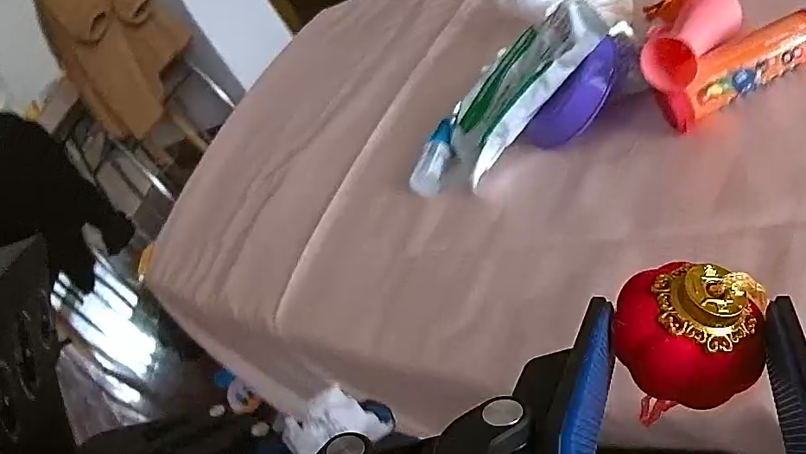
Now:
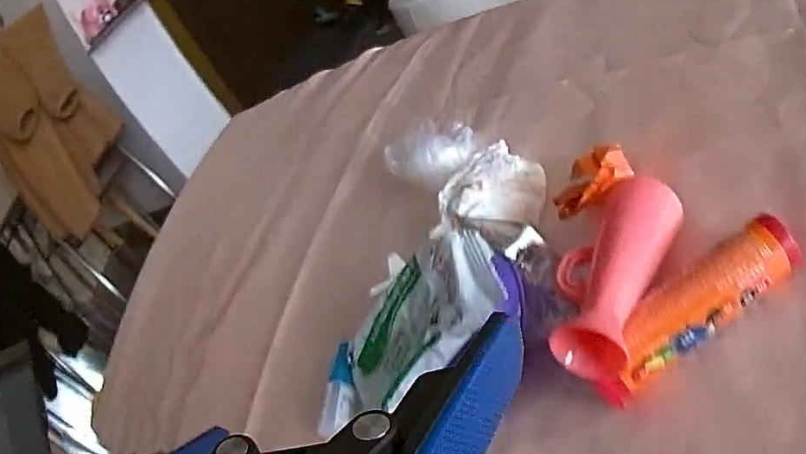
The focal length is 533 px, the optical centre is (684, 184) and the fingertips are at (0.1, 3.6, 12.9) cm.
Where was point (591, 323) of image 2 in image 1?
[675, 37]
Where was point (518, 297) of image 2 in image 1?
[612, 61]
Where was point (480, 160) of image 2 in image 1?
out of view
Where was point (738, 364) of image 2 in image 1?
[777, 111]
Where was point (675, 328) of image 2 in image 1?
[733, 66]
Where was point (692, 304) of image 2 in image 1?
[746, 51]
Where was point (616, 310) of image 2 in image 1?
[691, 45]
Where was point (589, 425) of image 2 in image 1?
[656, 152]
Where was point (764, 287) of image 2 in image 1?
[799, 55]
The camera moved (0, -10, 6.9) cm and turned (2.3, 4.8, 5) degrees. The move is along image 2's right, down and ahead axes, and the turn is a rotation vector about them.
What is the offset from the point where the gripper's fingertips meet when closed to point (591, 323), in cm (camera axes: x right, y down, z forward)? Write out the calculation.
In image 1: (675, 37)
Lens distortion: small
Without the rotation = (675, 37) rotated by (-2.3, -4.8, -5) degrees = (619, 62)
Disparity in y = 62 - 323 = -261 px
Pixels from centre = 62 - 184 = -122 px
Depth = (focal length * move down - pixels from centre * move ahead) / disparity = (533 * (-10) - (-122) * 6.9) / (-261) = (-5330 - (-841.8)) / (-261) = -4488.2 / (-261) = 17.2 cm
Right of the camera ~ -3.1 cm
Down from the camera ~ 4.6 cm
Offset = (right, down, depth) - fingertips = (-3.1, 4.6, 17.2) - (0.1, 3.6, 12.9) = (-3.2, 1.0, 4.3) cm
If I closed now, would that point be between the fingertips? no
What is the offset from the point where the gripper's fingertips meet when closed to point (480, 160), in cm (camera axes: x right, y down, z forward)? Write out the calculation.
In image 1: out of view, so can't triangulate
Estimated depth ~ 28.0 cm
Right of the camera ~ -11.3 cm
Down from the camera ~ -1.3 cm
Offset = (right, down, depth) - fingertips = (-11.3, -1.3, 28.0) - (0.1, 3.6, 12.9) = (-11.4, -4.9, 15.1) cm
If I closed now, would that point be between the fingertips? no
